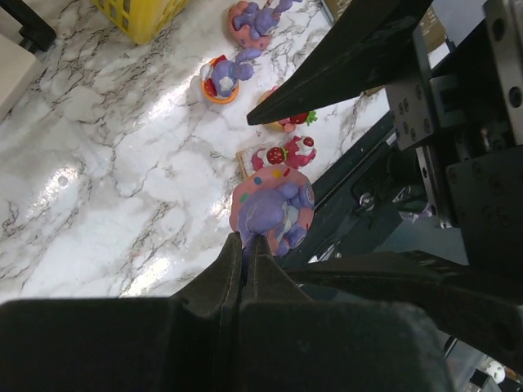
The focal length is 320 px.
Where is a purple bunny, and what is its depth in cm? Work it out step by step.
Location: (225, 75)
Opposite edges: (215, 87), (257, 50)
Apparent size = √((257 - 215)² + (87 - 50)²) = 56 px
Real size ≈ 5.9 cm
Distance = focal length × real size / apparent size = 320 × 5.9 / 56 = 33.7 cm
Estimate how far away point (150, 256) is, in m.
0.386
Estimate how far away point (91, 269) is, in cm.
36.0
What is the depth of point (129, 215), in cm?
37.4
